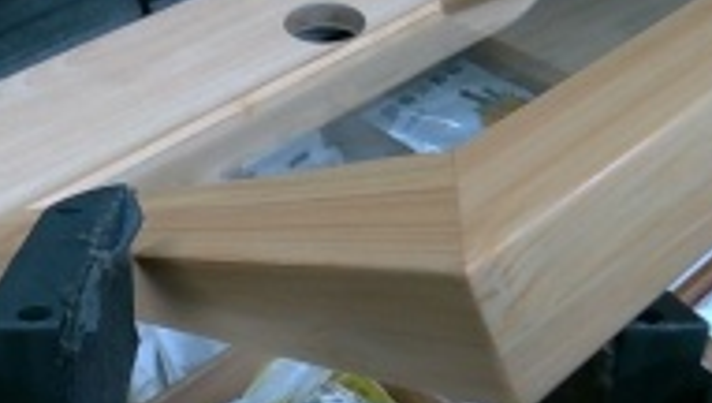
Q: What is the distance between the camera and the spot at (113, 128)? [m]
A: 0.424 m
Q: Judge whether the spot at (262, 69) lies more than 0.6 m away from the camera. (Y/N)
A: N
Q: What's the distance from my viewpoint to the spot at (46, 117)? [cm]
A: 43.0 cm
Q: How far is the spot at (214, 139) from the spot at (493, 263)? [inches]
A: 9.0 in
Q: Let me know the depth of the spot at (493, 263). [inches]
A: 2.8 in
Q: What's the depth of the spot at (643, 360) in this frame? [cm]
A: 8.2 cm
